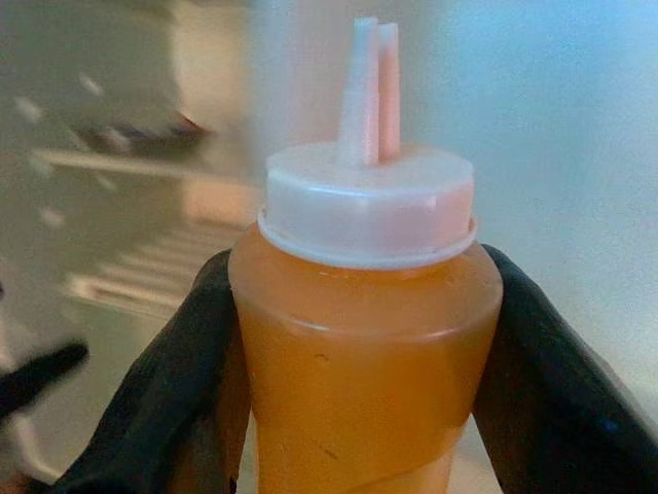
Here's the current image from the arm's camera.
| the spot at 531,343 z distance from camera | 6 centimeters |
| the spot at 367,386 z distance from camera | 6 centimeters |
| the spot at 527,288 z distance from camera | 7 centimeters |
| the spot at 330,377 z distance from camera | 6 centimeters |
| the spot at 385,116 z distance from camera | 6 centimeters |
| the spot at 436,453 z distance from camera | 7 centimeters |
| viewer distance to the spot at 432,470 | 8 centimeters |
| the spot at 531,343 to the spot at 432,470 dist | 3 centimeters |
